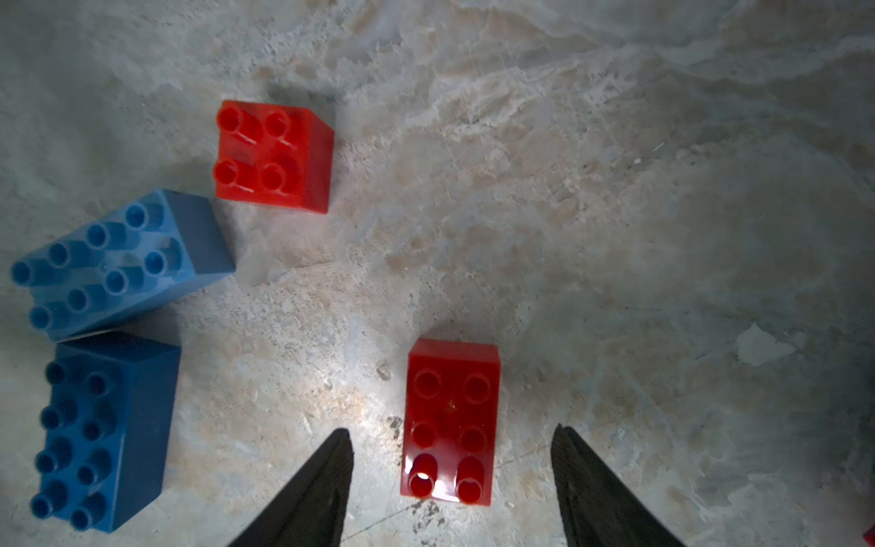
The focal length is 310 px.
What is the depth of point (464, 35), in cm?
11.7
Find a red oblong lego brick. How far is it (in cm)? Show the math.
Pixel: (451, 378)
Edges: (404, 418), (496, 425)
Size in the image = √((496 - 404)² + (425 - 418)²) = 92 px
Physical size ≈ 3.1 cm
Depth = focal length · physical size / size in the image = 310 · 3.1 / 92 = 10.4 cm
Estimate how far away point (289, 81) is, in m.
0.122
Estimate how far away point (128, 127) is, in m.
0.128
